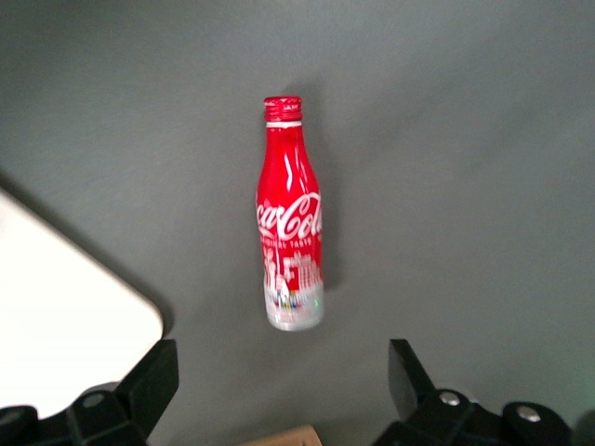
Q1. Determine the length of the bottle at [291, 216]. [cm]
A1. The real-world length of the bottle at [291, 216] comes to approximately 17.8 cm.

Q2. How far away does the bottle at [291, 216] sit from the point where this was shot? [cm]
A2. The estimated depth of the bottle at [291, 216] from the camera is 25.3 cm.

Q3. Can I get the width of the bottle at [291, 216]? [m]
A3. The estimated width of the bottle at [291, 216] is 0.048 m.

